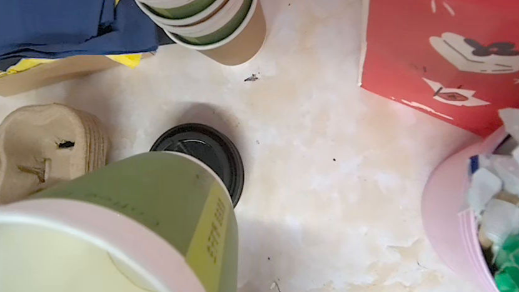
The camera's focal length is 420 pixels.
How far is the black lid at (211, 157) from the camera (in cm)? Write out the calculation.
Real span: about 8.0 cm
Edges: (169, 130), (243, 179)
Apparent span = sqrt((243 - 169)^2 + (179 - 130)^2) = 89 px
Depth = focal length * real span / apparent span = 420 * 8.0 / 89 = 37.8 cm
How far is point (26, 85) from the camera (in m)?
0.48
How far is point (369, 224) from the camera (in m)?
0.36
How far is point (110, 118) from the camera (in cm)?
45.6
